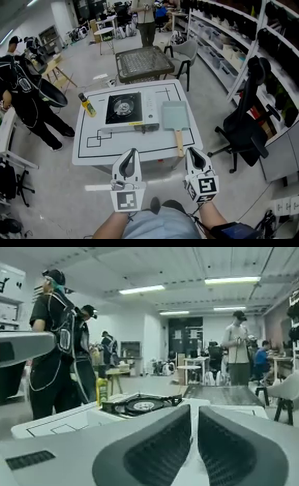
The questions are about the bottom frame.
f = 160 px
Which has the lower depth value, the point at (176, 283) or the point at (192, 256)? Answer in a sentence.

That would be the point at (192, 256).

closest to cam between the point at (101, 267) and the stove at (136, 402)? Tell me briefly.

Closer: the stove at (136, 402)

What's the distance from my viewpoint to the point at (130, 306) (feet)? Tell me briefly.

Estimated at 16.3 ft.

